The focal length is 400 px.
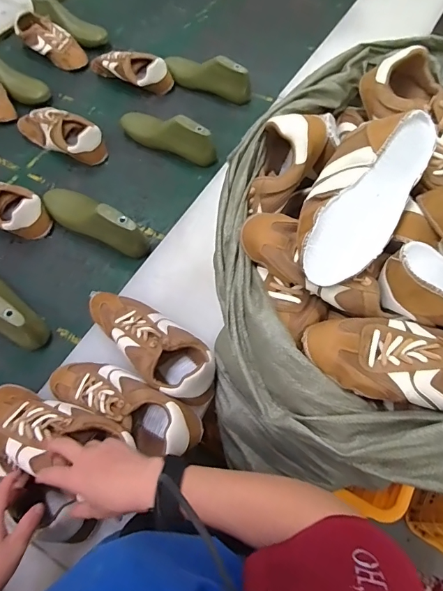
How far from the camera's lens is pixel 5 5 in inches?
49.01

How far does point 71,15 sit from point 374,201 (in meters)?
1.184

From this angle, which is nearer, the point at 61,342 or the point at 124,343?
the point at 124,343

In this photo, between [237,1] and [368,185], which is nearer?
[368,185]

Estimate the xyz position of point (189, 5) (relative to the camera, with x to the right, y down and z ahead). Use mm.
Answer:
(-104, -938, 1280)

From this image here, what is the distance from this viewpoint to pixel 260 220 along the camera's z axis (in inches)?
19.41

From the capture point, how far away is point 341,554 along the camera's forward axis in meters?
0.293

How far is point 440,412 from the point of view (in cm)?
42.5

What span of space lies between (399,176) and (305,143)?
12.0 centimetres

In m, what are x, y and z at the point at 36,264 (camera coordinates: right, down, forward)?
(-0.377, -0.063, 0.811)

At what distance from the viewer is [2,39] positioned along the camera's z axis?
1.187 metres

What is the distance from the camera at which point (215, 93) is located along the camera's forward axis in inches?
42.37

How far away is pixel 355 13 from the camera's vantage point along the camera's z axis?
1.207m

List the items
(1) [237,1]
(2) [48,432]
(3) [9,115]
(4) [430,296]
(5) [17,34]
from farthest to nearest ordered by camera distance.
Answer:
(1) [237,1], (5) [17,34], (3) [9,115], (2) [48,432], (4) [430,296]

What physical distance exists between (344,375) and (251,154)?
1.015 ft

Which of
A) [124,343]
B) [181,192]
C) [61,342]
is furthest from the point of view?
[181,192]

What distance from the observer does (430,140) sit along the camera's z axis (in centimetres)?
48.7

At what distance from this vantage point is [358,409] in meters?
0.438

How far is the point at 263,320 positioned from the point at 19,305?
0.462 meters

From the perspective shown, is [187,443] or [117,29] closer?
[187,443]

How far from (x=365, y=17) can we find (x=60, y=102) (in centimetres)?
93.6

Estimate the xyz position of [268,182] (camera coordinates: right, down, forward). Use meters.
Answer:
(0.060, -0.146, 0.510)

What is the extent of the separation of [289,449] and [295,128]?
0.439m
